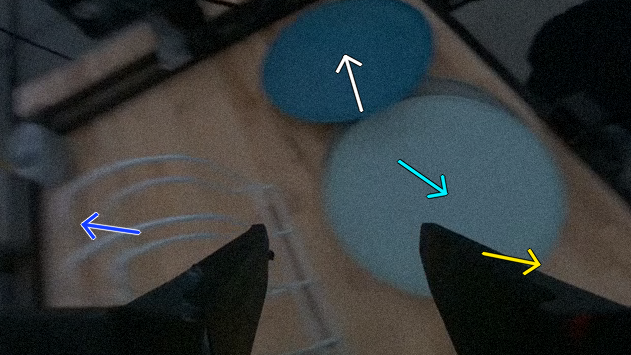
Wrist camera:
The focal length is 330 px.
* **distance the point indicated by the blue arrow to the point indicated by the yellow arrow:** 64.6 cm
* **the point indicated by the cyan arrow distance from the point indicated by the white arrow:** 27.2 cm
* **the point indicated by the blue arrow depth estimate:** 52.7 cm
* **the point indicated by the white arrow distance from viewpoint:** 53.6 cm
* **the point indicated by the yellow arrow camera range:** 36.4 cm
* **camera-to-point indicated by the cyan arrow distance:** 41.9 cm
